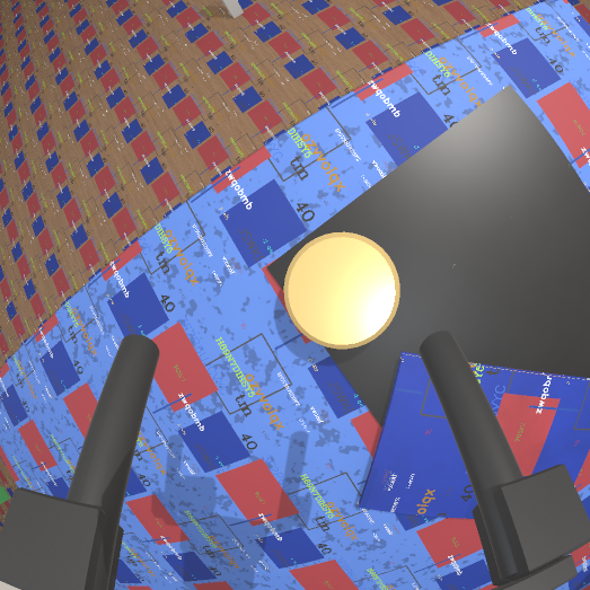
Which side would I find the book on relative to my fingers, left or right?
Right

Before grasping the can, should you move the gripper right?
Yes

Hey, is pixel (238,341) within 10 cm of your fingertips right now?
No

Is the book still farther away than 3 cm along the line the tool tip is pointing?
Yes

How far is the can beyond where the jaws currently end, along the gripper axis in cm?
11.9 cm

